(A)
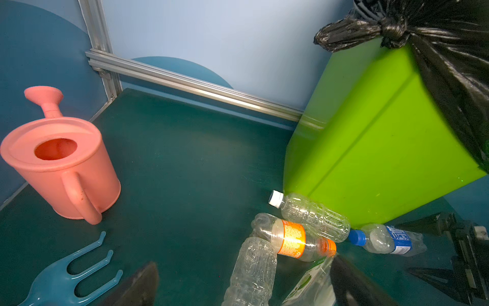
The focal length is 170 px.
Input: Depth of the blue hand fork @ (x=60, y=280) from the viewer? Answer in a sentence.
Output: The blue hand fork @ (x=60, y=280) has a depth from the camera of 22.1 centimetres.
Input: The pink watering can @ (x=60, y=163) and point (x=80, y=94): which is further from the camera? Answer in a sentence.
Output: Between the pink watering can @ (x=60, y=163) and point (x=80, y=94), the object deeper in the scene is point (x=80, y=94).
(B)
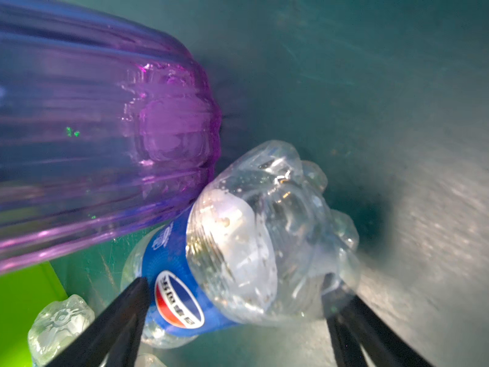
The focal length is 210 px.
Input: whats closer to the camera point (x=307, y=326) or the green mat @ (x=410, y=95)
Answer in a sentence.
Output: Comparing point (x=307, y=326) and the green mat @ (x=410, y=95), the smaller distance from the camera belongs to the green mat @ (x=410, y=95).
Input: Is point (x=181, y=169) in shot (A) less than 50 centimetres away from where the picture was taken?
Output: Yes.
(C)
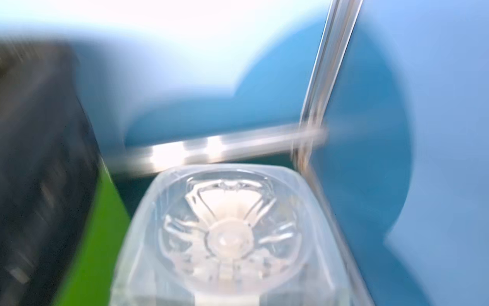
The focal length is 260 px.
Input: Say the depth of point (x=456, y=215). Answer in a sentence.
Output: Seen from the camera, point (x=456, y=215) lies at a depth of 33.8 centimetres.
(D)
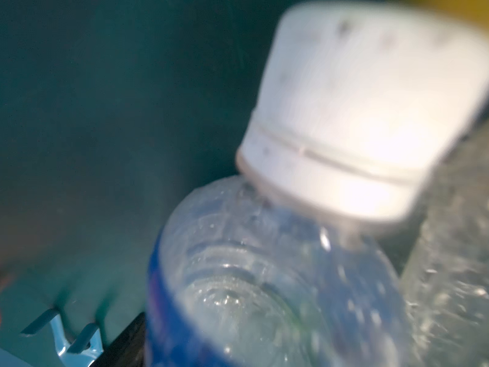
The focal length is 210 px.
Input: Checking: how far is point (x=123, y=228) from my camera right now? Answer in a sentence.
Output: Point (x=123, y=228) is at a depth of 9.6 centimetres.
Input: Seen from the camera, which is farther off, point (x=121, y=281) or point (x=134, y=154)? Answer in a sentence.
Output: Comparing point (x=121, y=281) with point (x=134, y=154), the object at greater depth is point (x=121, y=281).
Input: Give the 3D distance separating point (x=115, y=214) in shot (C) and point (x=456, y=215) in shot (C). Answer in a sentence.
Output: The direct distance between point (x=115, y=214) in shot (C) and point (x=456, y=215) in shot (C) works out to 46.1 centimetres.
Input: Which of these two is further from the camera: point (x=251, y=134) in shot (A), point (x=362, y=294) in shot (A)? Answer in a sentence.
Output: Of point (x=251, y=134) in shot (A) and point (x=362, y=294) in shot (A), the more distant from the viewpoint is point (x=251, y=134) in shot (A).
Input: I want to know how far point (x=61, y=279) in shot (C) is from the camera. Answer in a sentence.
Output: The range from the camera to point (x=61, y=279) in shot (C) is 26.8 centimetres.
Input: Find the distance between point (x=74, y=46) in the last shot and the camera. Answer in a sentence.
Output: The distance from the camera to point (x=74, y=46) in the last shot is 6.4 centimetres.
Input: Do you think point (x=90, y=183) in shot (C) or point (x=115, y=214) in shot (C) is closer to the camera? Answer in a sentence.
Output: From the camera's viewpoint, the closer of point (x=90, y=183) in shot (C) and point (x=115, y=214) in shot (C) is point (x=90, y=183) in shot (C).
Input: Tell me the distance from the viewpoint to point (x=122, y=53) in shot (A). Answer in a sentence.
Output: The estimated depth of point (x=122, y=53) in shot (A) from the camera is 47.1 centimetres.
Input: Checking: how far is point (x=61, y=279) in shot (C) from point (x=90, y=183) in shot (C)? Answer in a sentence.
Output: The direct distance between point (x=61, y=279) in shot (C) and point (x=90, y=183) in shot (C) works out to 10.1 centimetres.
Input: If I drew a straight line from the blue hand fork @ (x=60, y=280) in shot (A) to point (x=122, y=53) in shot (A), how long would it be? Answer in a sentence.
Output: As the crow flies, the blue hand fork @ (x=60, y=280) in shot (A) to point (x=122, y=53) in shot (A) is 50.6 centimetres.
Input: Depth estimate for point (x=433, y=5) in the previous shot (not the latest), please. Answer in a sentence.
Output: The camera depth at point (x=433, y=5) in the previous shot (not the latest) is 30.5 centimetres.
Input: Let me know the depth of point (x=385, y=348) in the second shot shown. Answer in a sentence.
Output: The depth of point (x=385, y=348) in the second shot shown is 6.3 centimetres.
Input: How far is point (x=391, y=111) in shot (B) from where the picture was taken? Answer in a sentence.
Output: The camera is separated from point (x=391, y=111) in shot (B) by 9.2 centimetres.
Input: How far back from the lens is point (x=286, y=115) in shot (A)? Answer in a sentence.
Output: Judging by eye, point (x=286, y=115) in shot (A) is 52.2 centimetres from the camera.
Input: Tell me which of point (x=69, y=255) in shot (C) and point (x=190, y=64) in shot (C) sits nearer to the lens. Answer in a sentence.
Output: Of point (x=69, y=255) in shot (C) and point (x=190, y=64) in shot (C), the one in front from the camera's view is point (x=69, y=255) in shot (C).
